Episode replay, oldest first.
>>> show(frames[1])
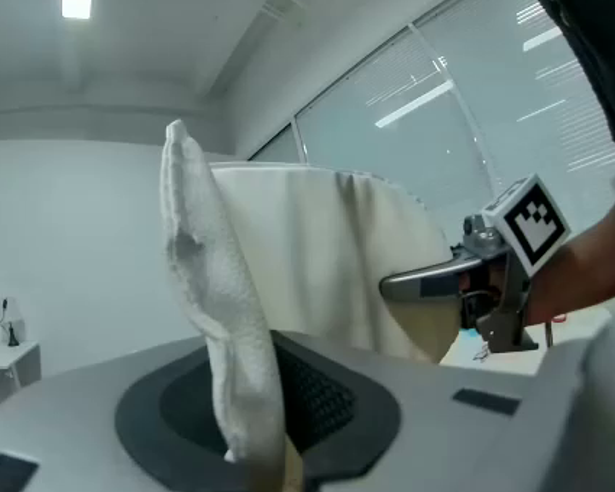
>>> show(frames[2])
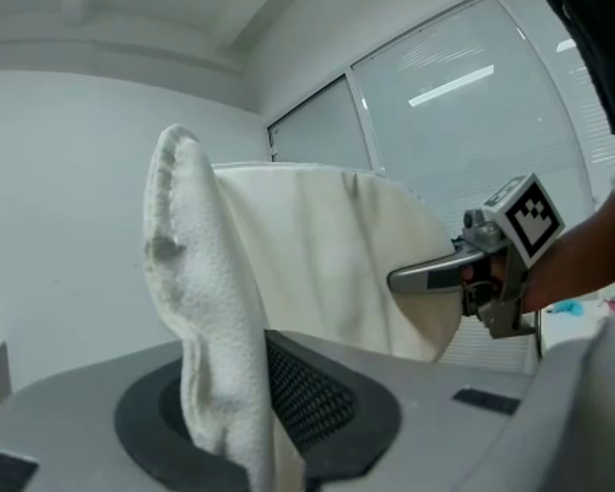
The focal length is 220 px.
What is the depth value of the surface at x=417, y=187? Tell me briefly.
The camera is 120 centimetres from the surface at x=417, y=187.
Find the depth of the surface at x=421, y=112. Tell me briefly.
111 centimetres or so.
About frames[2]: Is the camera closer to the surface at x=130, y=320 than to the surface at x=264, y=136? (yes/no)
yes
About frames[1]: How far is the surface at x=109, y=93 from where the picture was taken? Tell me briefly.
Maybe 136 centimetres.
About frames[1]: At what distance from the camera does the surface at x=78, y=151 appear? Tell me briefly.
Depth: 111 centimetres.
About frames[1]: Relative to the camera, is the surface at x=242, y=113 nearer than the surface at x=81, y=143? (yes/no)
no
